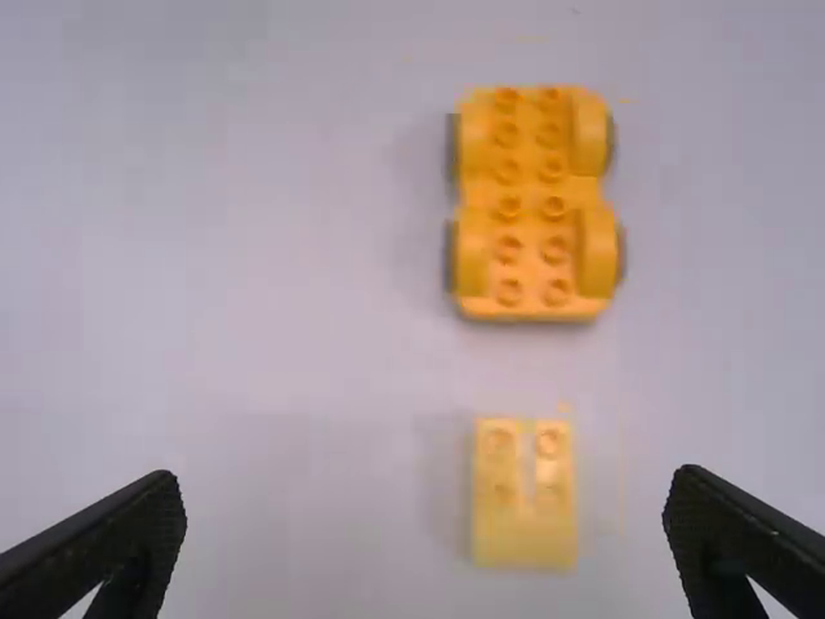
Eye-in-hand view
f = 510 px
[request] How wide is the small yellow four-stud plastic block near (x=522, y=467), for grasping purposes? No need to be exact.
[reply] 3 cm
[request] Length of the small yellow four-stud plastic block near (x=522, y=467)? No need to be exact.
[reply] 5 cm
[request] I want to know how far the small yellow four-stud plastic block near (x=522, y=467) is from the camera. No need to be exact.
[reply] 16 cm
